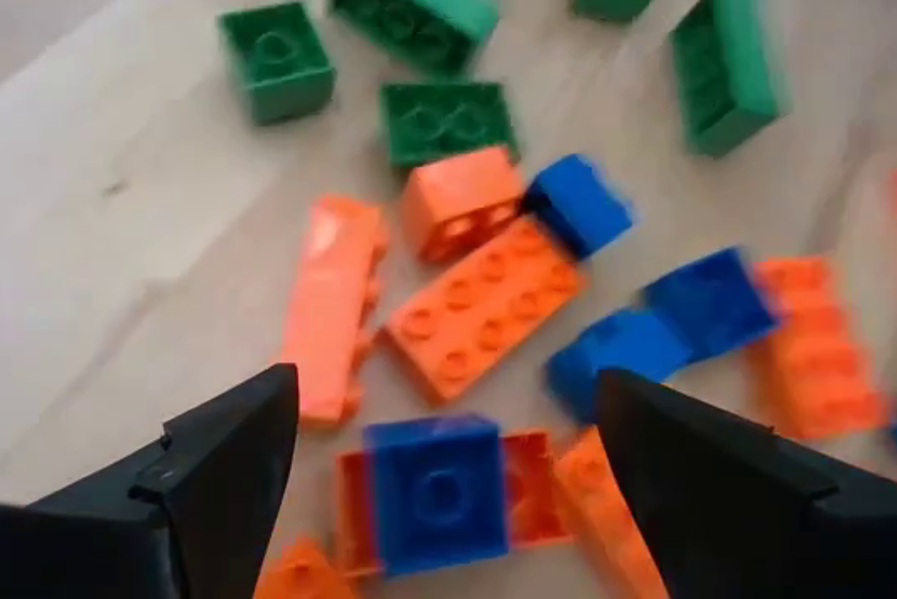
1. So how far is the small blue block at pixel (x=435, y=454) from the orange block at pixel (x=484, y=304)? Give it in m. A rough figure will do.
about 0.06 m
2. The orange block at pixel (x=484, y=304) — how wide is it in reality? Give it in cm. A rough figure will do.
about 3 cm
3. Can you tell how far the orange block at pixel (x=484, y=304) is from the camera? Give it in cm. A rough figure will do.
about 17 cm
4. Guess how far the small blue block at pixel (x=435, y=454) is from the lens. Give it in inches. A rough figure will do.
about 5 in
